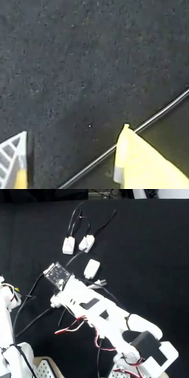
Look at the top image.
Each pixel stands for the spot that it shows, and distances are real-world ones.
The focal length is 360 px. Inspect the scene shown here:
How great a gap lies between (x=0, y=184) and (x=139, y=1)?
10.7 cm

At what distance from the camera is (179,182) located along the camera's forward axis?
0.106m

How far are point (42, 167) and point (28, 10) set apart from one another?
72mm

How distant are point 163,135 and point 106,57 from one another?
4.5 cm

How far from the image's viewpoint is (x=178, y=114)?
0.173 meters

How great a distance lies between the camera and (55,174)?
0.537 ft

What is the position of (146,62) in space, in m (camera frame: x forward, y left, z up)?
(0.169, -0.024, 0.015)

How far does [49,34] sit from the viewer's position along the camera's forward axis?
0.160 m

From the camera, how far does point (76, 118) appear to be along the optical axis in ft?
0.539

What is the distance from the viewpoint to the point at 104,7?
0.164m

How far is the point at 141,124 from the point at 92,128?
2.3 centimetres

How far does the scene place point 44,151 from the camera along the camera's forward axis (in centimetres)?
16.2

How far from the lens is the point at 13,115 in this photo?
0.522ft

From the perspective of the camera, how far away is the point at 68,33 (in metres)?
0.162

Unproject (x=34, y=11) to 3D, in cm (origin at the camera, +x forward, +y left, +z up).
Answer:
(15.9, 2.7, 3.8)

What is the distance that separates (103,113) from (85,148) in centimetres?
1.8

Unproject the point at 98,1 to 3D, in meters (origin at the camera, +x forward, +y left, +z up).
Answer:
(0.164, -0.002, 0.042)
